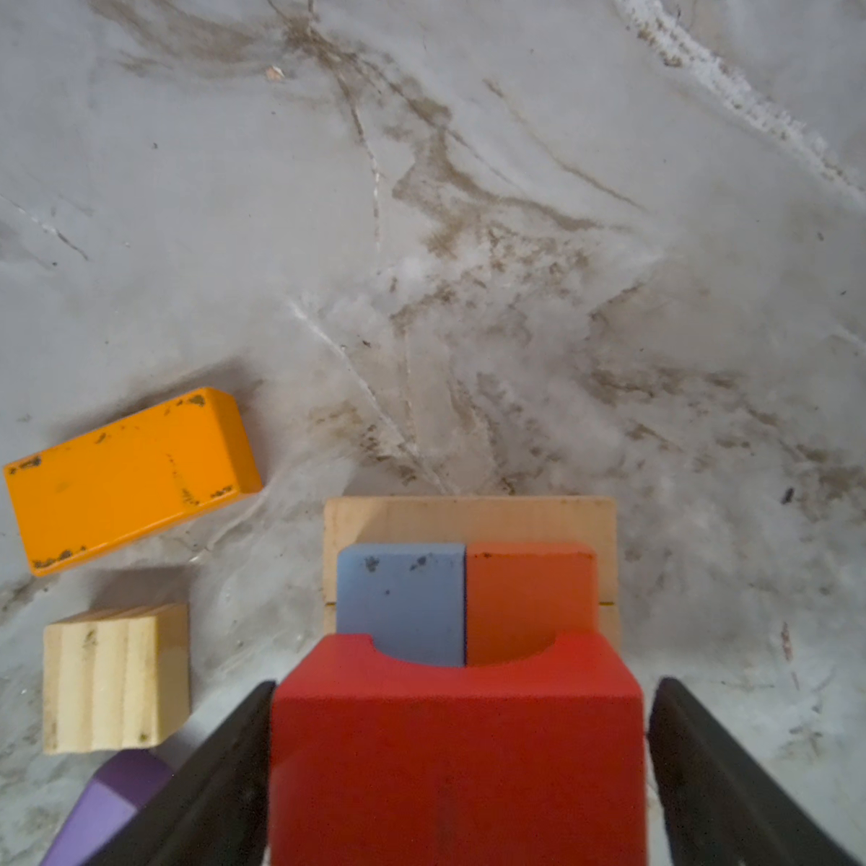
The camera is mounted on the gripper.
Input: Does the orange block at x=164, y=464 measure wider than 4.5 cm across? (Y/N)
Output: N
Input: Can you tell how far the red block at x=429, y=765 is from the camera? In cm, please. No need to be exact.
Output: Depth: 8 cm.
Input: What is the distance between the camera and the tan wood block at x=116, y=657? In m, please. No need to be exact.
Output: It's about 0.12 m away.
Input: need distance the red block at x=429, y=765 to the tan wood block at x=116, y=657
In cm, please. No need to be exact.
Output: My estimate is 10 cm.
